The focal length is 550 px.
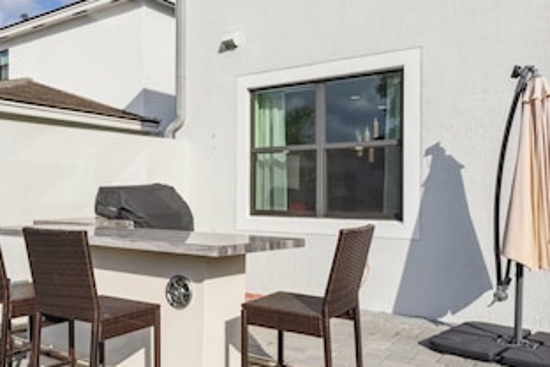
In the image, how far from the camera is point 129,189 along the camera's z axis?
18.7 feet

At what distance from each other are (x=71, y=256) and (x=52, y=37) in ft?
41.5

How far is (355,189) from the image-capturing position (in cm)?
643

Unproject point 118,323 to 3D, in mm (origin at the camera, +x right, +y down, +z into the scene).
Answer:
(-778, 699, 2626)

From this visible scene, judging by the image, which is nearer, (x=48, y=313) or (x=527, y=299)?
(x=48, y=313)

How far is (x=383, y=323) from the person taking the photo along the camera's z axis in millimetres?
5691

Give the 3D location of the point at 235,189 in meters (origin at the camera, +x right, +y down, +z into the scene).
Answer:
(-0.54, 0.09, 7.15)

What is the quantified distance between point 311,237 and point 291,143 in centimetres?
117

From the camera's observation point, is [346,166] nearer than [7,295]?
No

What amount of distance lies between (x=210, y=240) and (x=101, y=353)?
879 mm

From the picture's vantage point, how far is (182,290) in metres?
3.10

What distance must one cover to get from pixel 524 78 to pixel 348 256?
112 inches

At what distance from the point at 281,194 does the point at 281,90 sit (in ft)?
4.21

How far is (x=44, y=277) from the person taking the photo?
2.56 meters

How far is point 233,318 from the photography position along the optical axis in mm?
3268

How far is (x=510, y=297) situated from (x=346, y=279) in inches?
128

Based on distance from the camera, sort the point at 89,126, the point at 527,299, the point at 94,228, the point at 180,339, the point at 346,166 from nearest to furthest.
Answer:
the point at 180,339
the point at 94,228
the point at 527,299
the point at 346,166
the point at 89,126

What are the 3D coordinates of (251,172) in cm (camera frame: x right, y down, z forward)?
(-34, -14, 709)

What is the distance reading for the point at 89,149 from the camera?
7.12 m

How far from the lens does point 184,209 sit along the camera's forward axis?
6.04 meters

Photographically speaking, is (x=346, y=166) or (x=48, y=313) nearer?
(x=48, y=313)

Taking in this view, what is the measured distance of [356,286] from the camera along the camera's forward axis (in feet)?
10.2

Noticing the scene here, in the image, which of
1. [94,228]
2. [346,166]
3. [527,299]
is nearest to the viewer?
[94,228]
